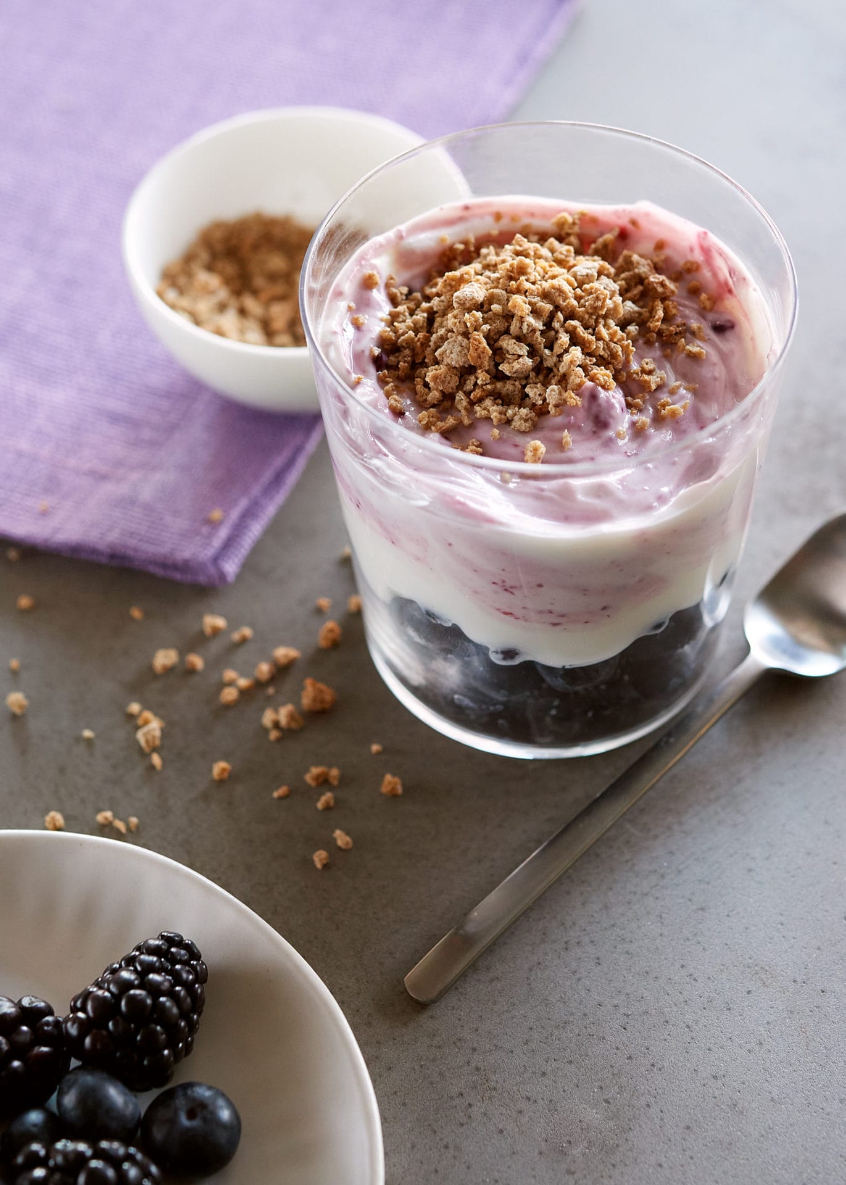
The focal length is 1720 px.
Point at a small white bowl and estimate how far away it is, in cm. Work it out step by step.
Location: (235, 190)
Edge pixels: (185, 368), (301, 107)
Size in pixels = √((301 − 185)² + (368 − 107)²) = 286 px
Real size ≈ 6.7 cm
Distance from the camera = focal length × real size / size in pixels = 1720 × 6.7 / 286 = 40.3 cm
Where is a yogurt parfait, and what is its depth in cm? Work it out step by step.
Location: (548, 428)
Edge pixels: (530, 755), (563, 124)
Size in pixels = √((563 − 530)² + (755 − 124)²) = 632 px
Real size ≈ 10.7 cm
Distance from the camera = focal length × real size / size in pixels = 1720 × 10.7 / 632 = 29.1 cm
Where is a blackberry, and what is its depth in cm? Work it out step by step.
Location: (140, 1012)
Edge pixels: (97, 1068), (193, 943)
Size in pixels = √((193 − 97)² + (1068 − 943)²) = 158 px
Real size ≈ 2.5 cm
Distance from the camera = focal length × real size / size in pixels = 1720 × 2.5 / 158 = 27.2 cm
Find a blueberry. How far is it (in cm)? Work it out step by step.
Location: (191, 1129)
Edge pixels: (141, 1129), (239, 1129)
Size in pixels = 239 − 141 = 98 px
Real size ≈ 1.5 cm
Distance from the camera = focal length × real size / size in pixels = 1720 × 1.5 / 98 = 26.3 cm
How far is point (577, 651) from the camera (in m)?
0.299
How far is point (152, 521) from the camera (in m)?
0.373
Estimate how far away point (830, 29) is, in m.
0.483
